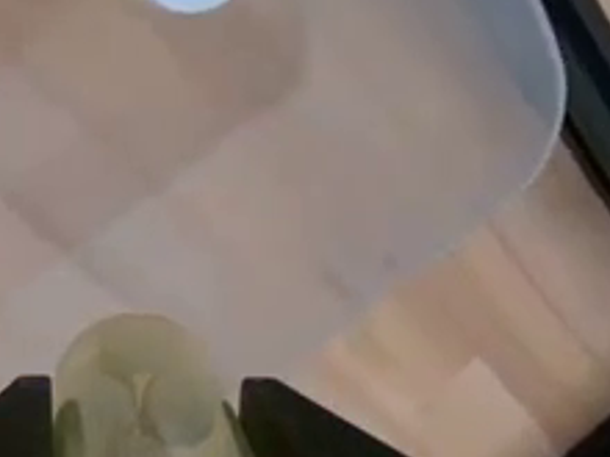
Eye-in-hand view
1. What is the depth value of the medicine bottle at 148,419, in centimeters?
It's roughly 8.4 centimeters from the lens.
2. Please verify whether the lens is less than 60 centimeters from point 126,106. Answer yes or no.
yes
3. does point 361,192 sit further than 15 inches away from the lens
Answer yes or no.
no
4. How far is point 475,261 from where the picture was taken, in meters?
Roughly 0.320 meters from the viewpoint.
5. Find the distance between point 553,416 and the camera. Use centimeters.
Somewhere near 36.8 centimeters.
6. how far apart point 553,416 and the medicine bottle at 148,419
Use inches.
They're about 12.1 inches apart.
